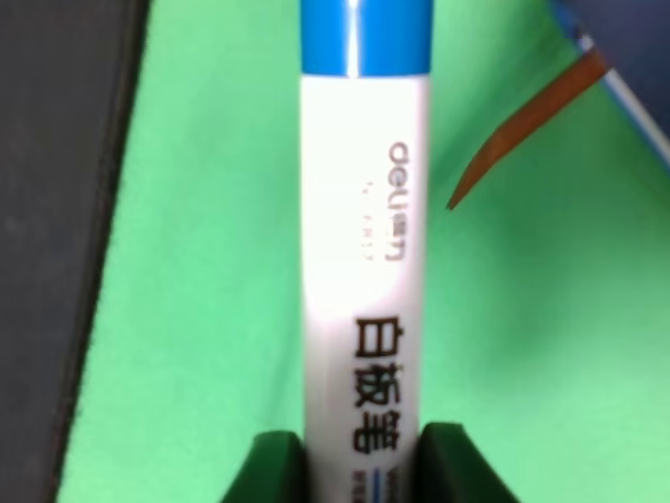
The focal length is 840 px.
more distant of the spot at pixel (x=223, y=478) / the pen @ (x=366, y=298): The spot at pixel (x=223, y=478)
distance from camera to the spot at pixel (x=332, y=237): 9.3 cm
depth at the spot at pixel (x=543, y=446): 22.3 cm
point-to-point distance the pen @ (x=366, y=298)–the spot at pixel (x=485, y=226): 11.2 cm
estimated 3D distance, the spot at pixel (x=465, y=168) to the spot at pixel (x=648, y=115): 4.2 cm
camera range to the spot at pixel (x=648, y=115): 19.3 cm
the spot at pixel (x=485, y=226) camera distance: 20.1 cm
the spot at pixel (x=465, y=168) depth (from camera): 19.6 cm
